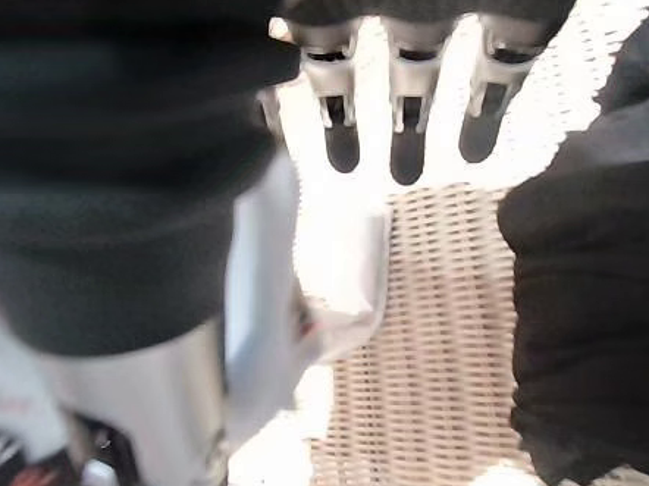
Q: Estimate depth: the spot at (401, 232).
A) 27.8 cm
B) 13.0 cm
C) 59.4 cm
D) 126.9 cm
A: A)
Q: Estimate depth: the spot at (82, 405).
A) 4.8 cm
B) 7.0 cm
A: B)
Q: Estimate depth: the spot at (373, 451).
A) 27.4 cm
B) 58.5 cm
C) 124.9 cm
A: A)
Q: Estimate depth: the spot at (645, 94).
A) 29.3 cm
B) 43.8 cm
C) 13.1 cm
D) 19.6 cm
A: D)
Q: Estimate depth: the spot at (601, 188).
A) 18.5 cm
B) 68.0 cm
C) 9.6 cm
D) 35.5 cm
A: A)
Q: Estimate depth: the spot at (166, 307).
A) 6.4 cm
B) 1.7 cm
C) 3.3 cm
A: A)
